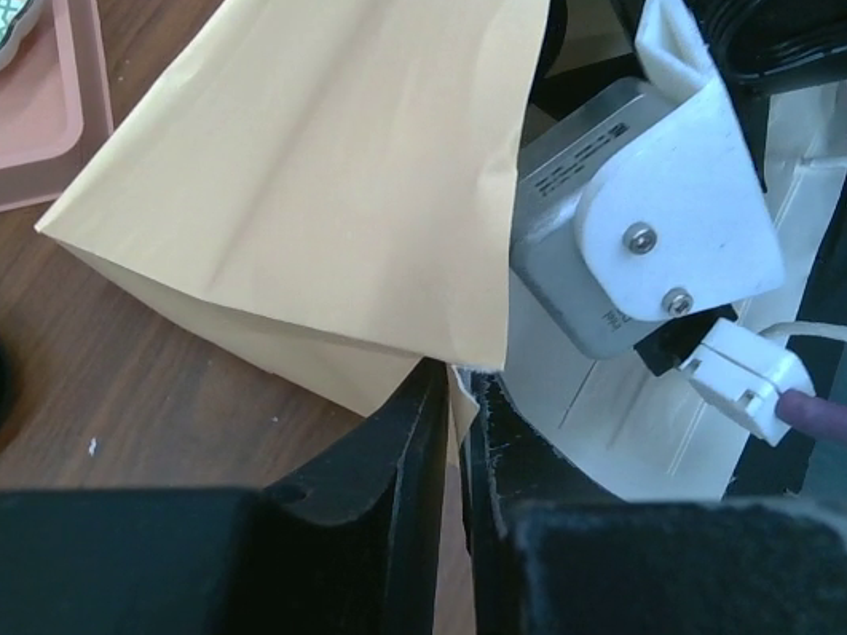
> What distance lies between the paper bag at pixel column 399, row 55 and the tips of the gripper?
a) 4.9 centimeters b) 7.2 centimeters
b) 7.2 centimeters
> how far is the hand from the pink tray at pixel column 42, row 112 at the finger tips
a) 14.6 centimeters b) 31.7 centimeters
b) 31.7 centimeters
